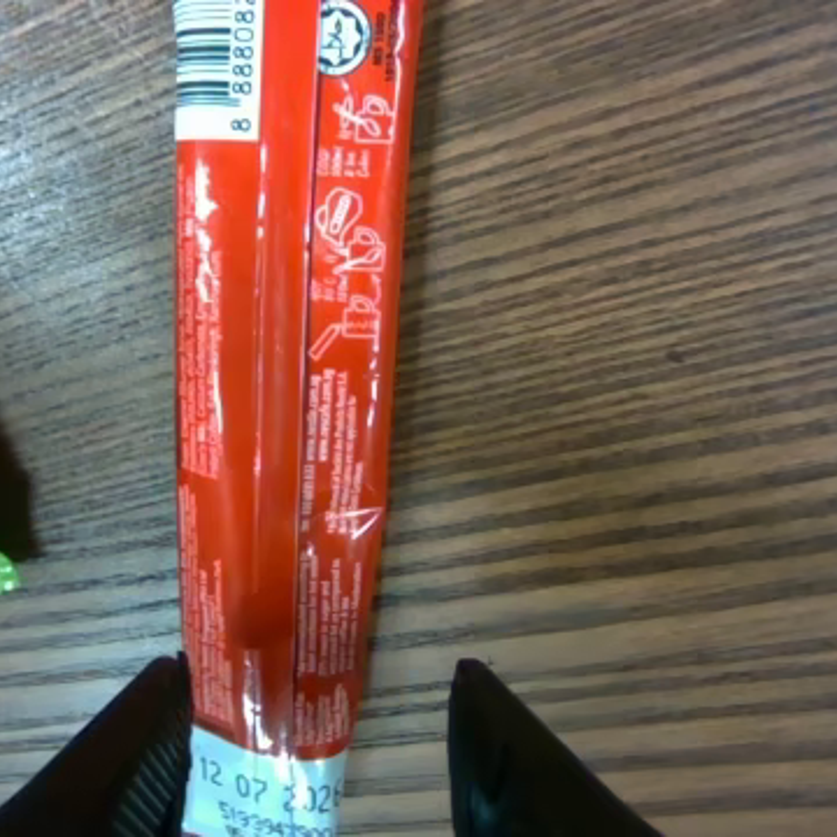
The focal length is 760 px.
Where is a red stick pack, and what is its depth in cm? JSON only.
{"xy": [296, 68], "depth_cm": 8.6}
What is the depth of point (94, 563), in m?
0.128
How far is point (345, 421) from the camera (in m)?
0.096
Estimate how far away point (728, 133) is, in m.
0.088
